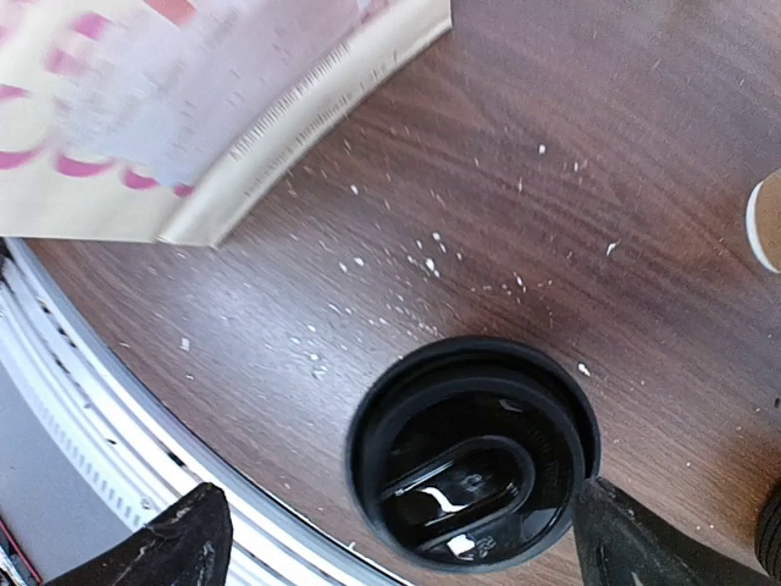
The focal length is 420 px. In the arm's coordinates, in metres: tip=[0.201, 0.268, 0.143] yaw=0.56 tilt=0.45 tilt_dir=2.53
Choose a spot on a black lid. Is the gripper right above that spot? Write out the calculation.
Black lid: at (472, 442)
Where the gripper would land: (419, 466)
Offset right in the picture ≈ 0.017 m
Offset up in the picture ≈ 0.008 m
Picture right, in the arm's axes = (cos(yaw), sin(yaw)) = (cos(0.56), sin(0.56)) = (0.847, 0.531)
Picture up, in the arm's axes = (-sin(yaw), cos(yaw)) = (-0.531, 0.847)
Move = offset right × picture right + offset up × picture up = 0.017 × (0.847, 0.531) + 0.008 × (-0.531, 0.847) = (0.010, 0.016) m
Target = tip + move = (0.201, 0.268) + (0.010, 0.016) = (0.211, 0.284) m
Distance to move = √(0.010² + 0.016²) = 0.019 m
Lined up (within 0.02 m)? 0.019 < 0.02, so yes
